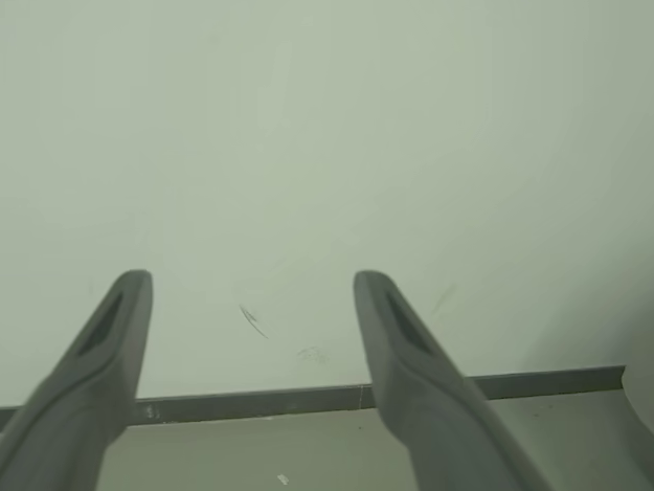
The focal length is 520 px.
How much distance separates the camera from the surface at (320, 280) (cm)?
62.5
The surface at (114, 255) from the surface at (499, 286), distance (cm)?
47.3
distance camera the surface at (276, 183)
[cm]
55.2
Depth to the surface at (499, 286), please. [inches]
26.5
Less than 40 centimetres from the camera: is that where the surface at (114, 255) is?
No.
